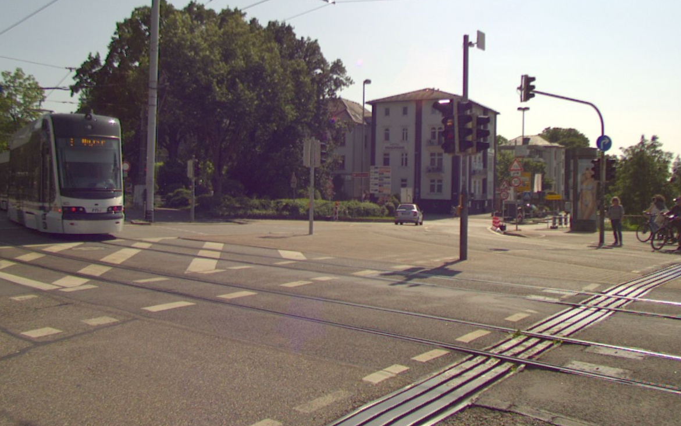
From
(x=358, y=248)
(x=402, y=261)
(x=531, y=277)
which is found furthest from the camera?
(x=358, y=248)

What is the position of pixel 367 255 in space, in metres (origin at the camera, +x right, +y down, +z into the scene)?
(0.62, 0.98, 13.94)

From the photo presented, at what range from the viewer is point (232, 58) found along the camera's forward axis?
3842 cm

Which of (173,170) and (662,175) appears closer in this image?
(662,175)

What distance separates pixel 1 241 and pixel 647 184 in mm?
46517

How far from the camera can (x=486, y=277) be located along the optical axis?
1030 cm

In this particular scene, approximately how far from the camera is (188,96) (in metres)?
34.3

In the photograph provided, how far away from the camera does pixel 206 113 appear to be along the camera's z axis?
34.8 m

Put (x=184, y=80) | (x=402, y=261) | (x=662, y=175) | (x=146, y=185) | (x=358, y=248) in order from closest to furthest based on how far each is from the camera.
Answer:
1. (x=402, y=261)
2. (x=358, y=248)
3. (x=146, y=185)
4. (x=184, y=80)
5. (x=662, y=175)

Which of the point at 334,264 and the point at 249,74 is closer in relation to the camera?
the point at 334,264

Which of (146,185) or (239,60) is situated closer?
(146,185)

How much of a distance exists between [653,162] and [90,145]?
46393 millimetres

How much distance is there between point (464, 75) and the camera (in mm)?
12671

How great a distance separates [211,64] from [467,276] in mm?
26868

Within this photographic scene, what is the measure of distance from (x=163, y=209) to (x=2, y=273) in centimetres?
3318

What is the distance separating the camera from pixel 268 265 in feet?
38.6

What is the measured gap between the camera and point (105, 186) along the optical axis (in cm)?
1579

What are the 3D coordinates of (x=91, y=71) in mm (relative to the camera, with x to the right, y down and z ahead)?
(-23418, -12864, 52279)

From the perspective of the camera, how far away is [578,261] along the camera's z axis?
46.5ft

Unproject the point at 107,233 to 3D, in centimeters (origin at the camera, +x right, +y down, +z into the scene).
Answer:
(-626, 54, 1518)

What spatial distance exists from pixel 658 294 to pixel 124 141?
1365 centimetres

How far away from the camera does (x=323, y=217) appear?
4547 centimetres

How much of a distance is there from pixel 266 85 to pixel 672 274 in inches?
1084
